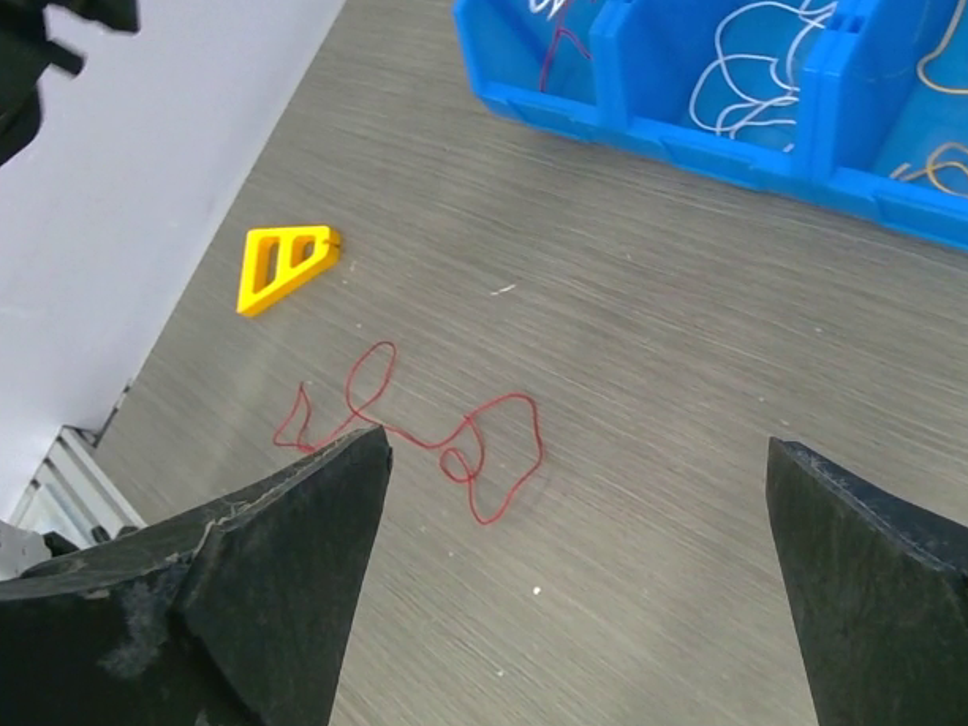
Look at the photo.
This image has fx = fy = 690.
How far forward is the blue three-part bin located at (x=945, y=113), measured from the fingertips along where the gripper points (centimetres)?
32.8
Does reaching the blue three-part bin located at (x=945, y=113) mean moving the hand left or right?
right
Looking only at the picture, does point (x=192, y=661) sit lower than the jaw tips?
yes
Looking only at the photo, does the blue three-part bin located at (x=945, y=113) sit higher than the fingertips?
yes
